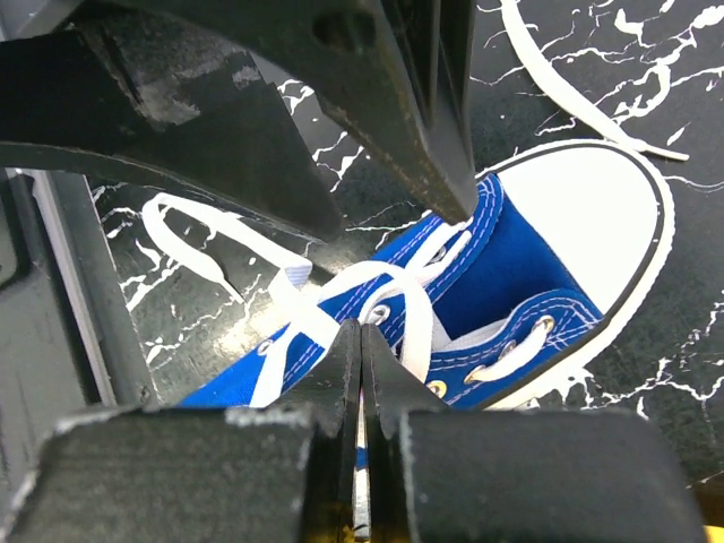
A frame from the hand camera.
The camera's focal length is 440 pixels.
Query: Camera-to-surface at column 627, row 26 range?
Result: That's 21.4 centimetres.
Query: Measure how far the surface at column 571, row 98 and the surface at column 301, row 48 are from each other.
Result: About 19.0 centimetres.
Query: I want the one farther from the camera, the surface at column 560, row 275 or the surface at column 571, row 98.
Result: The surface at column 571, row 98 is farther.
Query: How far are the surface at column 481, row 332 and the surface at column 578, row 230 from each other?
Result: Approximately 5.3 centimetres.
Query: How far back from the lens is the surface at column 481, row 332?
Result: Somewhere near 16.3 centimetres.
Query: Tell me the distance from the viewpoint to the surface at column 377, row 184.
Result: It's roughly 23.1 centimetres from the lens.
